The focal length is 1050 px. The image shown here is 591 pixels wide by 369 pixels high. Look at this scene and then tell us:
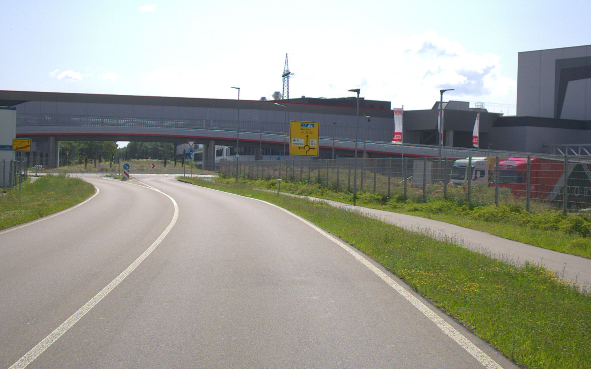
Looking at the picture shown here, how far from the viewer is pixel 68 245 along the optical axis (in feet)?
65.2

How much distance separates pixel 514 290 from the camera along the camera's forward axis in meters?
13.0

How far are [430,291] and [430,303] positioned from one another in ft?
3.00

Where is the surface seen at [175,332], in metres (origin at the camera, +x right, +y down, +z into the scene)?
(-1.09, 1.39, 9.72)

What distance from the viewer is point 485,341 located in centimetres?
947

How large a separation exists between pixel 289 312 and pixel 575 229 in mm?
16311

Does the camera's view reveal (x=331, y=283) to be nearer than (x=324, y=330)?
No

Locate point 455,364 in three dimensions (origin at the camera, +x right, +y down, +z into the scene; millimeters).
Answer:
(1270, 1429, 8254)

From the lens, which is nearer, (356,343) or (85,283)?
(356,343)

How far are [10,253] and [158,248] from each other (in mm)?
2598

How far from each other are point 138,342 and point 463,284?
6025mm

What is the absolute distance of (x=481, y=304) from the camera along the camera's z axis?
11600mm

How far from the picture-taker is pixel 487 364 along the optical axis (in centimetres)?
823

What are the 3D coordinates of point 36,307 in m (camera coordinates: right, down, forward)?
(-2.76, 1.36, 11.30)

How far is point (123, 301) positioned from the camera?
11797 millimetres

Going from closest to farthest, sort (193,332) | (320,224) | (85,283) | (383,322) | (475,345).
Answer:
(475,345) → (193,332) → (383,322) → (85,283) → (320,224)

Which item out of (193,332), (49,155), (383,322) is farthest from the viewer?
(49,155)

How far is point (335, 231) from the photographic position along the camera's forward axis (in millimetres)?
24281

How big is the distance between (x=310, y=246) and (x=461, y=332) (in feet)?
32.5

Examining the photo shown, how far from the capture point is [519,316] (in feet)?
35.4

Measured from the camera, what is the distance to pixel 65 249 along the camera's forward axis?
18629 millimetres

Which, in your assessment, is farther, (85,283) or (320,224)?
(320,224)

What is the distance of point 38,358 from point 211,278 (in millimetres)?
5936
